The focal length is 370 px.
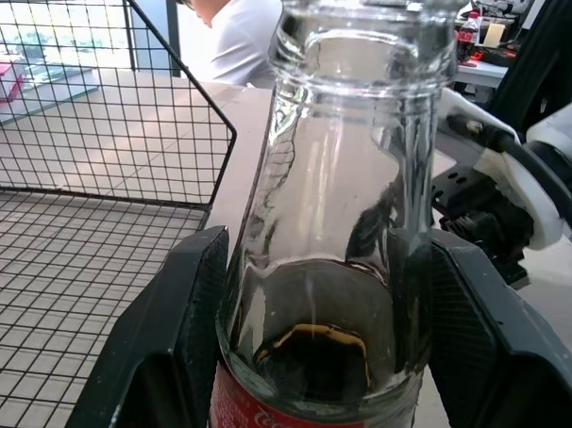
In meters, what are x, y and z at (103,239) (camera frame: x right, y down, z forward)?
(-0.139, 0.020, 0.282)

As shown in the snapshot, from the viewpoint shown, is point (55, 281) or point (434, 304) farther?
point (55, 281)

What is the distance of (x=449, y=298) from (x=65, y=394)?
0.608 feet

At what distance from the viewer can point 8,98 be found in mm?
438

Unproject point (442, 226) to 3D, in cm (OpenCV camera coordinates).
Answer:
(9.0, 0.7, 21.6)

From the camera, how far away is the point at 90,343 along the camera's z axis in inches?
7.91

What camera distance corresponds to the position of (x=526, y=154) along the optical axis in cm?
17.2

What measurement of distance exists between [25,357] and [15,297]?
0.05 meters

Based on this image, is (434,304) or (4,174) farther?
(4,174)

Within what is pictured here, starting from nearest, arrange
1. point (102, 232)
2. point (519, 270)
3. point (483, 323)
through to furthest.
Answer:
point (483, 323), point (519, 270), point (102, 232)

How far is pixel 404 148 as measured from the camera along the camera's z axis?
0.235 ft

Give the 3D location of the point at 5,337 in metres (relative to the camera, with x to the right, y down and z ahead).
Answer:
(-0.154, 0.068, 0.201)

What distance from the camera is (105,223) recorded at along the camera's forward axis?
299mm

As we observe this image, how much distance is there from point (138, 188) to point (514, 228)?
0.980ft

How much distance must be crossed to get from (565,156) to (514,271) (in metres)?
0.07

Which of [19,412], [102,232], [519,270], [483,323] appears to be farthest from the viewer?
[102,232]

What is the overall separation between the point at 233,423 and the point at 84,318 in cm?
17.5

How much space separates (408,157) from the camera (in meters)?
0.07

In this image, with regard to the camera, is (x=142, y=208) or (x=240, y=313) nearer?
(x=240, y=313)

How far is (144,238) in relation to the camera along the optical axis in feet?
0.94

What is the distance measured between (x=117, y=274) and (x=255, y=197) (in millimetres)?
207

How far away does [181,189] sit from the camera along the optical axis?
1.139 ft

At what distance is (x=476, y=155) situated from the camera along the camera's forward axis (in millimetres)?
188
